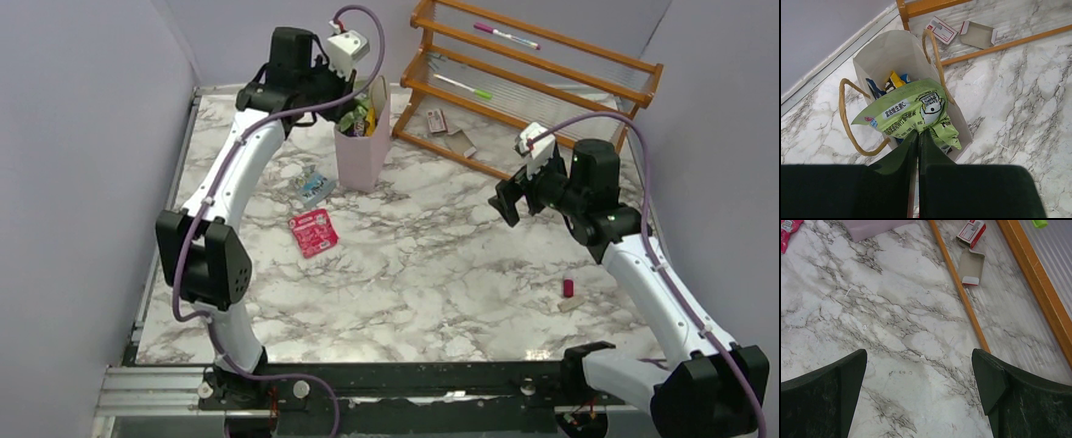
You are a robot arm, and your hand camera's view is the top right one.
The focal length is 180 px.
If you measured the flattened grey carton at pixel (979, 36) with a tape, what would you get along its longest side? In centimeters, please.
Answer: ~8.0 cm
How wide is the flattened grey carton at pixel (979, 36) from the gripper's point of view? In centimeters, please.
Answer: ~5.2 cm
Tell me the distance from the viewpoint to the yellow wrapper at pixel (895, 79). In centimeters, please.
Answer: ~30.4 cm
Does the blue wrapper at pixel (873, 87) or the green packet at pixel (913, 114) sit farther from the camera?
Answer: the blue wrapper
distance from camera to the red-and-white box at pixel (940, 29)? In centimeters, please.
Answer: ~40.3 cm
